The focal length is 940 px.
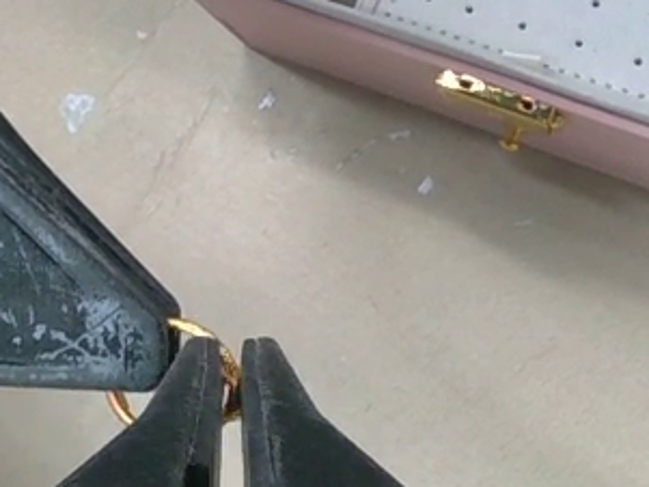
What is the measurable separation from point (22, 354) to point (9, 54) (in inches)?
11.37

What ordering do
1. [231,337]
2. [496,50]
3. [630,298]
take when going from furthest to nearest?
[231,337] → [630,298] → [496,50]

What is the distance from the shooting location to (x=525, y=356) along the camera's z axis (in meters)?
0.332

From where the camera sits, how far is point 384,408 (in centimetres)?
34.3

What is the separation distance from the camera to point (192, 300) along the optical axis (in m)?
0.367

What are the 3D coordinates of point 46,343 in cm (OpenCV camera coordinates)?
(-4.4, 1.6, 14.6)

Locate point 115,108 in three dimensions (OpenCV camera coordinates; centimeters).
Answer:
(-8.8, -5.6, 38.5)

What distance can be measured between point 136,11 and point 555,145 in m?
0.182

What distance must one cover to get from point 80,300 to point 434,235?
21.5cm

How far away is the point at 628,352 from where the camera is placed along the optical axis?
1.063 ft

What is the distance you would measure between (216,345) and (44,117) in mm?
284

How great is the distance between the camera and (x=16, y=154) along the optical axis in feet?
0.493

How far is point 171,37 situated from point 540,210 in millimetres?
162

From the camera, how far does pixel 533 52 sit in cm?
26.8

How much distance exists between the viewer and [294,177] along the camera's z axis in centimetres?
36.1

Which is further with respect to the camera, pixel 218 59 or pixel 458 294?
pixel 218 59

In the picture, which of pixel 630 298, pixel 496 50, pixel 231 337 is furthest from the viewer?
pixel 231 337

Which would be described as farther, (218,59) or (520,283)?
(218,59)

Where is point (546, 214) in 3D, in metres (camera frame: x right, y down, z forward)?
(0.076, -0.010, 0.336)

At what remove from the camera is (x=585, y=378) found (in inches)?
12.86

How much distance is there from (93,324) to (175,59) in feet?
0.826

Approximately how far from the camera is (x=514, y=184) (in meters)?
0.340
